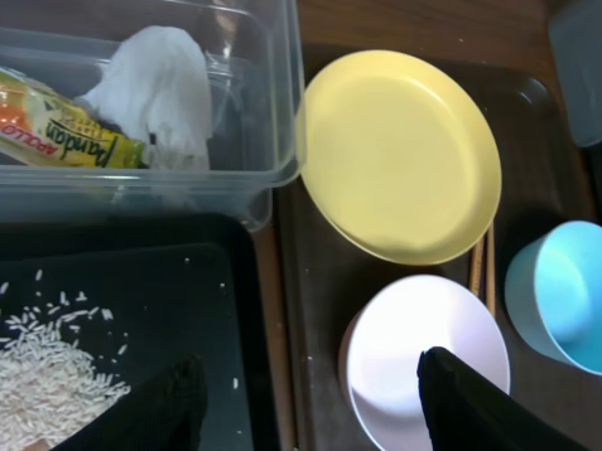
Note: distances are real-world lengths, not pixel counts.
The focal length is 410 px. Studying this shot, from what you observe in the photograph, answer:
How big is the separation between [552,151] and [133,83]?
15.18 inches

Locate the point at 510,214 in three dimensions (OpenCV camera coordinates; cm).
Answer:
(19.1, -1.0, 36.8)

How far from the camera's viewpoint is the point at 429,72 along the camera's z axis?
0.356m

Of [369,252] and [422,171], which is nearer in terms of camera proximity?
[369,252]

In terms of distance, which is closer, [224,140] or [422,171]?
[224,140]

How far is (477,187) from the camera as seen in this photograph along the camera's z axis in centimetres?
35.0

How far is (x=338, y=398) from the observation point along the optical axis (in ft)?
0.932

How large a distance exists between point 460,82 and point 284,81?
0.239m

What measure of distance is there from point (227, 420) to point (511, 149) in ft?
1.125

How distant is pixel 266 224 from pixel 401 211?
0.371 ft

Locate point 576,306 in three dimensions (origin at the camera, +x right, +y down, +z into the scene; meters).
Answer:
(0.243, 0.072, 0.355)

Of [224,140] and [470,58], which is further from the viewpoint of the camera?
[470,58]

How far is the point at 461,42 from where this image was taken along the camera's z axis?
0.403 meters

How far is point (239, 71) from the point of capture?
30.8 cm

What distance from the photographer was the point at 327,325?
0.965ft

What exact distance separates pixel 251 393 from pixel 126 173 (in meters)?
0.165

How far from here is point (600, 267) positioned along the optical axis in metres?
0.346

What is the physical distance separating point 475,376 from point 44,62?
1.060ft

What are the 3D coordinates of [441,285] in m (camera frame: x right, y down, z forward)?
(0.096, 0.041, 0.278)

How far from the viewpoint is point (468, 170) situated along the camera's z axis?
35.7 centimetres

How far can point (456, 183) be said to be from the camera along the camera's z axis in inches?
13.92

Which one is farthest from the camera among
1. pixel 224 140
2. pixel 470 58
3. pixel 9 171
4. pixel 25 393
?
pixel 470 58

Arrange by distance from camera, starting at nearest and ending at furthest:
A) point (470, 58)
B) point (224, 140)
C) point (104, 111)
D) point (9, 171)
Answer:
point (9, 171) → point (104, 111) → point (224, 140) → point (470, 58)
